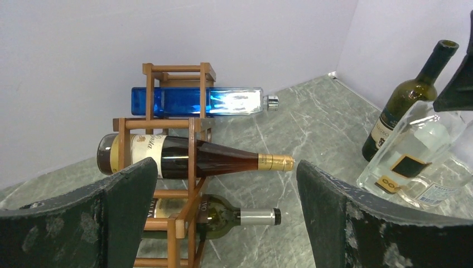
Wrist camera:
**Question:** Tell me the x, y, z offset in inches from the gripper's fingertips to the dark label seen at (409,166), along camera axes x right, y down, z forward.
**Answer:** (10.5, 1.1, 8.2)

